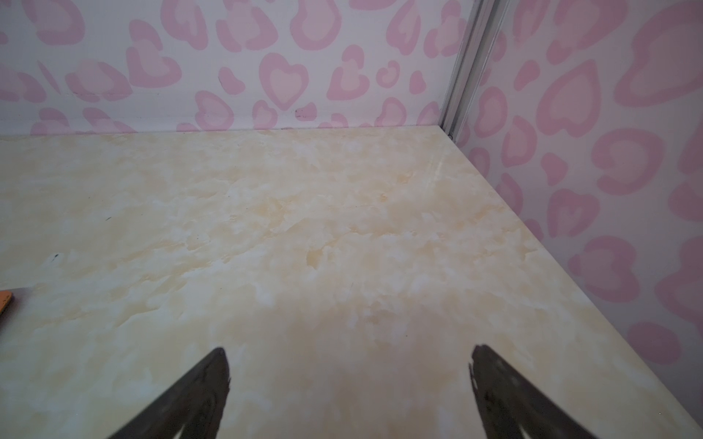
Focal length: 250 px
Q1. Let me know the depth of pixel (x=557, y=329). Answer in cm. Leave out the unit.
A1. 19.8

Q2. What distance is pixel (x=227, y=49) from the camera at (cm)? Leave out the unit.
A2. 34.3

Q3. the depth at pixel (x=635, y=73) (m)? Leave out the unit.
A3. 0.225

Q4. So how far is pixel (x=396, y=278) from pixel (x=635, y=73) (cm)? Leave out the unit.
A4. 28.1

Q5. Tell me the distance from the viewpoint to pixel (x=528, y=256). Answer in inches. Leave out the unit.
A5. 9.7

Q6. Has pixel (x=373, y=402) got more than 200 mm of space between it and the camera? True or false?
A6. False

